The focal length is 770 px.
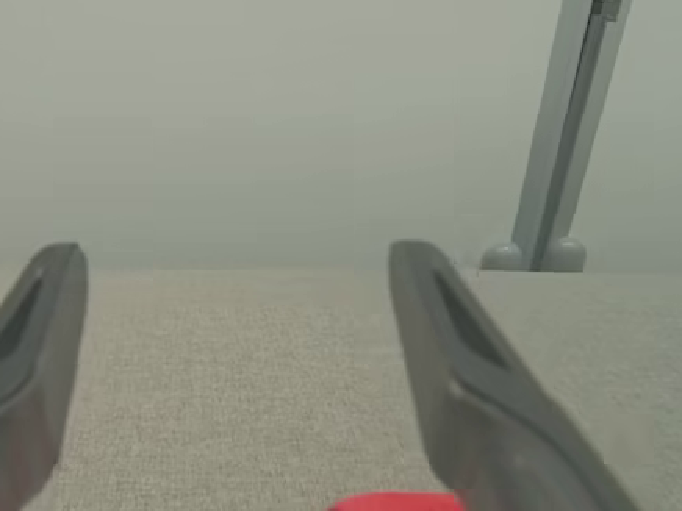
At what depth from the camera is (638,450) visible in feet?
1.129

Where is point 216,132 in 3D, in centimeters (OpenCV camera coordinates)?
(-11.8, -11.8, 71.5)

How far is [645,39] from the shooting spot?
0.753 metres

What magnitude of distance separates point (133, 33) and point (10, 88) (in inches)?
4.93

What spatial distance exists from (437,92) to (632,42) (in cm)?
19.5

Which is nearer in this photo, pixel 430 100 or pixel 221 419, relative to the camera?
pixel 221 419

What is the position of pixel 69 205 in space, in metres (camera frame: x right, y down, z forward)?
(-0.265, -0.049, 0.722)

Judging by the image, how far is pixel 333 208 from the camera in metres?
0.774

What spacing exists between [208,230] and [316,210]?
111 millimetres

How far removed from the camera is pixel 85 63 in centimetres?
66.2

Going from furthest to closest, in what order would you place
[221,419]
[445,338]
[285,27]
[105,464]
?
[285,27], [221,419], [105,464], [445,338]

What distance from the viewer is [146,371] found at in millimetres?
364

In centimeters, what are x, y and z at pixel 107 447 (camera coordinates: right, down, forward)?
(-9.7, 8.0, 31.4)

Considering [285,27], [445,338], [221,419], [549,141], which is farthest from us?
[549,141]

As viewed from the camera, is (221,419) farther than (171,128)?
No

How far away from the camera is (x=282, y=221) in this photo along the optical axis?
77.0 cm

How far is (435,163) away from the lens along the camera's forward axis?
770 millimetres

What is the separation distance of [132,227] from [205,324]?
37.2 centimetres

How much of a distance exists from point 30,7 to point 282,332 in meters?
0.420

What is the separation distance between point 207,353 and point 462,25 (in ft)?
1.504

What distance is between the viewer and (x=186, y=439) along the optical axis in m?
0.322

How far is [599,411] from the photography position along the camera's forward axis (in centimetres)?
36.7

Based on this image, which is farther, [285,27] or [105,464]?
[285,27]
